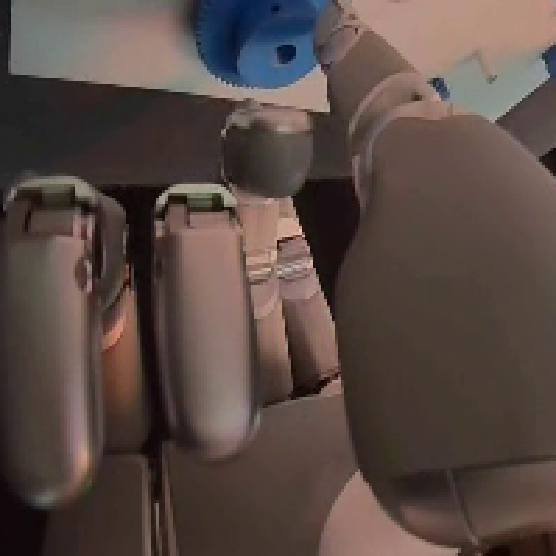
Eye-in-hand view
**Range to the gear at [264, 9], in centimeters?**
10.7

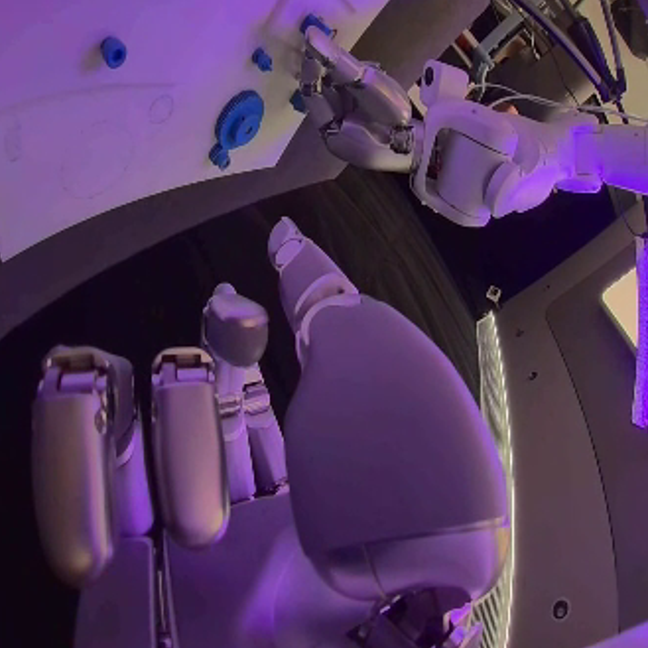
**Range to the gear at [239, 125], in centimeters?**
23.9

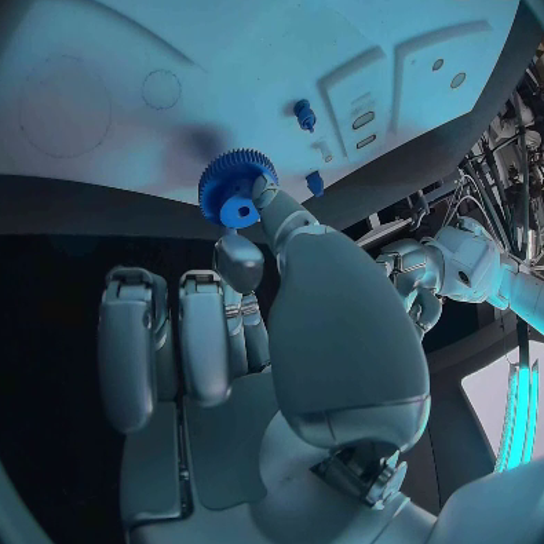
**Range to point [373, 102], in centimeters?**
12.0

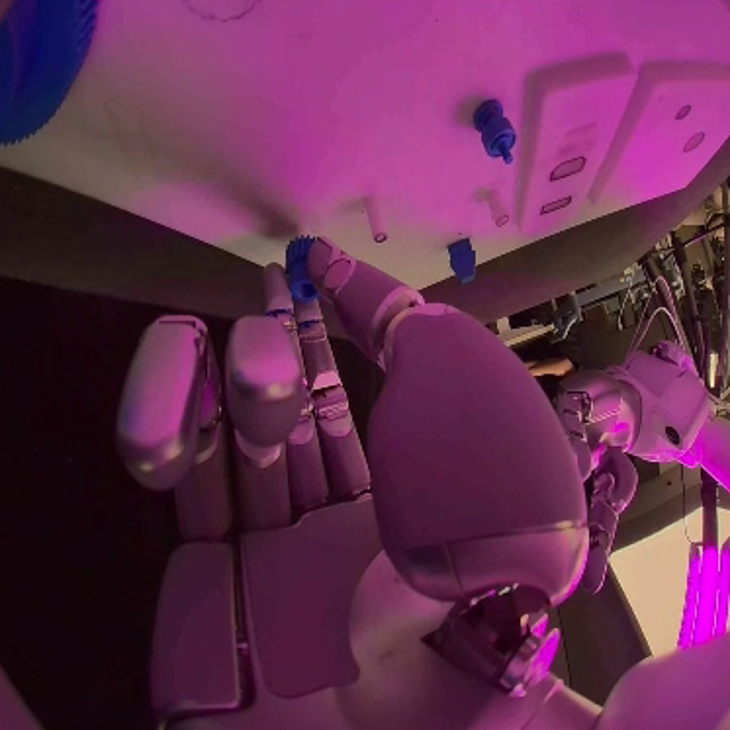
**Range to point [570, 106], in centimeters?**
6.7

